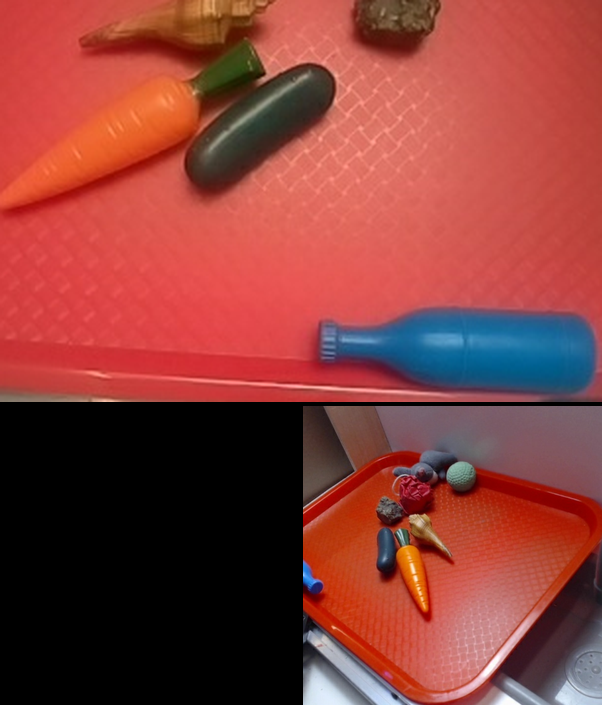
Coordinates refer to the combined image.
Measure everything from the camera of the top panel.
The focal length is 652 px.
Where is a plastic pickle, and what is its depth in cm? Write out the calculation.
Pixel: (262, 126)
Edge pixels: (189, 176), (330, 72)
Span in pixels = √((330 − 189)² + (176 − 72)²) = 175 px
True span ≈ 7.3 cm
Depth = focal length × true span / span in pixels = 652 × 7.3 / 175 = 27.2 cm
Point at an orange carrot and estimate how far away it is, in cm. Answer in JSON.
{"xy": [117, 140], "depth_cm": 26.6}
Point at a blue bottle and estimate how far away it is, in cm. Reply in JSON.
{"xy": [469, 350], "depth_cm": 25.5}
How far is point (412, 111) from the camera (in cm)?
28.7
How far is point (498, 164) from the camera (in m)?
0.285
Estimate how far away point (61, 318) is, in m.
0.281
